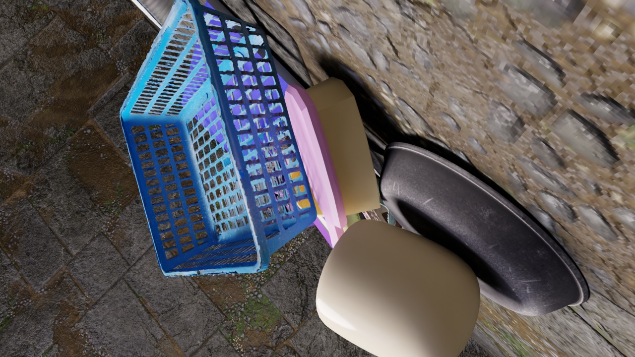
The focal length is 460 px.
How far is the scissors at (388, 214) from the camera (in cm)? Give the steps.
Opposite edges: (377, 178), (395, 225)
Real span across the view ≈ 5.7 cm
Apparent span = sqrt((395 - 377)^2 + (225 - 178)^2) = 50 px
Depth = focal length * real span / apparent span = 460 * 5.7 / 50 = 52.4 cm
